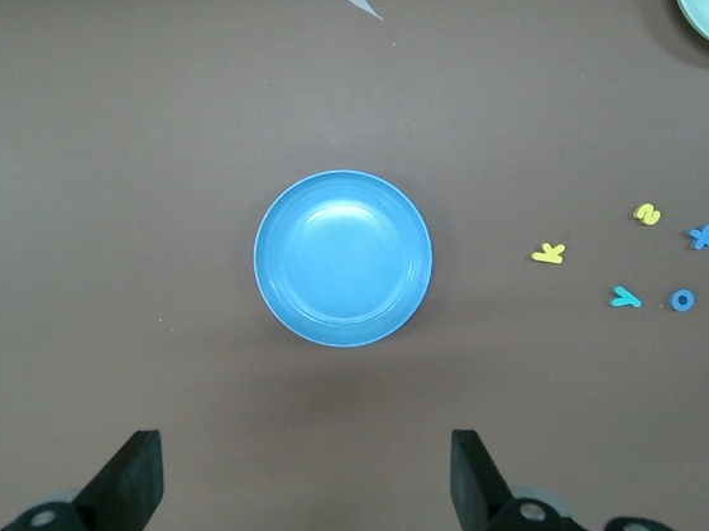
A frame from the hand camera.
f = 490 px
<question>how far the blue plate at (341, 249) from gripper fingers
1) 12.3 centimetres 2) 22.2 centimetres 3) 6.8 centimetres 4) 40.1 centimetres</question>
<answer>4) 40.1 centimetres</answer>
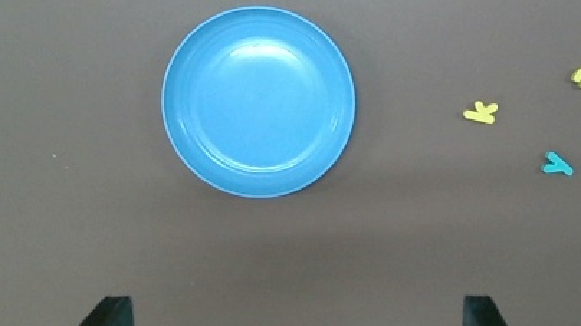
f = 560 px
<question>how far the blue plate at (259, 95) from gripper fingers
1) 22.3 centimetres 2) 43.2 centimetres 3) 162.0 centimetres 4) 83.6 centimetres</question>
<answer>2) 43.2 centimetres</answer>
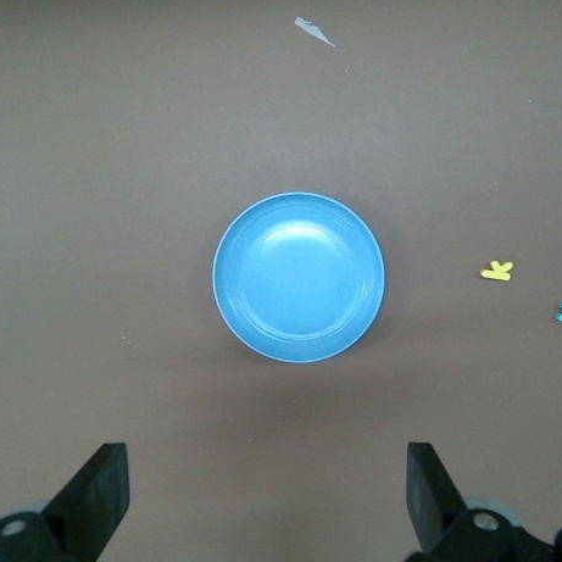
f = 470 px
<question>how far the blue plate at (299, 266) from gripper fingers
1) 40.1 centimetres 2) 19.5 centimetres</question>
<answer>1) 40.1 centimetres</answer>
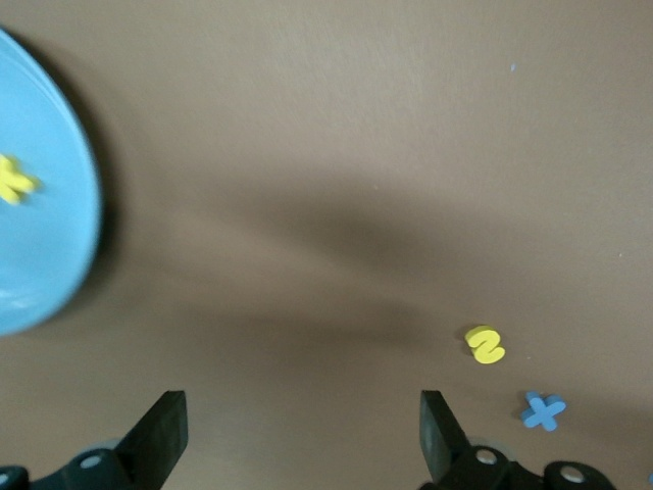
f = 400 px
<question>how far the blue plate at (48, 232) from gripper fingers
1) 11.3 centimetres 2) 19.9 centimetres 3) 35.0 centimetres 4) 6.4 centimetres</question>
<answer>2) 19.9 centimetres</answer>
